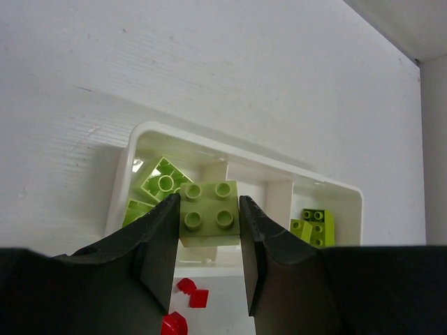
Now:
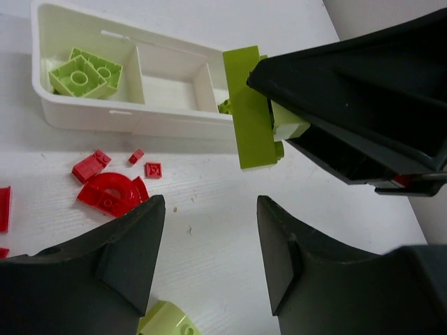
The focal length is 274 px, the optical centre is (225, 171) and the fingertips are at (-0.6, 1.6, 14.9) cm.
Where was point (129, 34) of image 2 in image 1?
[223, 156]
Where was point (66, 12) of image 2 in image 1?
[167, 136]
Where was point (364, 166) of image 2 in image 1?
out of view
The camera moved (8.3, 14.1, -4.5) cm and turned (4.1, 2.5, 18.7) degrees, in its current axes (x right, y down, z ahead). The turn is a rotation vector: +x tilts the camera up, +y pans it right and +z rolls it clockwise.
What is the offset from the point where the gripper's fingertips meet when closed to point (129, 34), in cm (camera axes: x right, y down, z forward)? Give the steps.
In image 1: (223, 156)
Lens distortion: small
Without the rotation = (223, 156) rotated by (-4.1, -2.5, -18.7) degrees = (210, 179)
Parallax in y = 179 − 34 = 145 px
Pixels from centre = 179 − 171 = 8 px
Depth = (focal length × move down − pixels from centre × move ahead) ÷ parallax = (274 × 14.1 − 8 × (-4.5)) ÷ 145 = (3863.4 − (-36)) ÷ 145 = 3899.4 ÷ 145 = 26.9 cm
Right of the camera ≈ -9.5 cm
Down from the camera ≈ -13.6 cm
Offset = (right, down, depth) − fingertips = (-9.5, -13.6, 26.9) − (-0.6, 1.6, 14.9) = (-8.9, -15.2, 12.0) cm
Between the fingers? no
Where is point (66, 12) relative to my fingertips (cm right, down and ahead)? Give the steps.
In image 1: (167, 136)
Lens distortion: small
Without the rotation = (167, 136) rotated by (-4.1, -2.5, -18.7) degrees = (150, 178)
Parallax in y = 178 − 12 = 166 px
Pixels from centre = 178 − 171 = 7 px
Depth = (focal length × move down − pixels from centre × move ahead) ÷ parallax = (274 × 14.1 − 7 × (-4.5)) ÷ 166 = (3863.4 − (-31.5)) ÷ 166 = 3894.9 ÷ 166 = 23.5 cm
Right of the camera ≈ -13.8 cm
Down from the camera ≈ -13.8 cm
Offset = (right, down, depth) − fingertips = (-13.8, -13.8, 23.5) − (-0.6, 1.6, 14.9) = (-13.2, -15.4, 8.6) cm
Between the fingers? no
